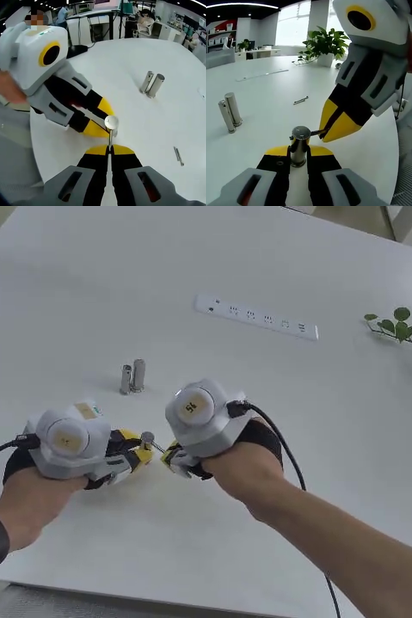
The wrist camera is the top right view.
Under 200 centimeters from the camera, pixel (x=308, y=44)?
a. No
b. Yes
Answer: b.
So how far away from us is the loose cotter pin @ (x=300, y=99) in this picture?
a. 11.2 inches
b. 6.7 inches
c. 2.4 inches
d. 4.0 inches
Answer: a.
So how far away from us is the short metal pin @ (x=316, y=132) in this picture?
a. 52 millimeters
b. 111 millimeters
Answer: b.
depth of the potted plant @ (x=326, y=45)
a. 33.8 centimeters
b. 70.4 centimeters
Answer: b.
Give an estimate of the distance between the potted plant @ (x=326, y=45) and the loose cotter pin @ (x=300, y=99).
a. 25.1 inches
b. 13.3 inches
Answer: a.
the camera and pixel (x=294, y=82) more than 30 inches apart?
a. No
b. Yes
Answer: a.
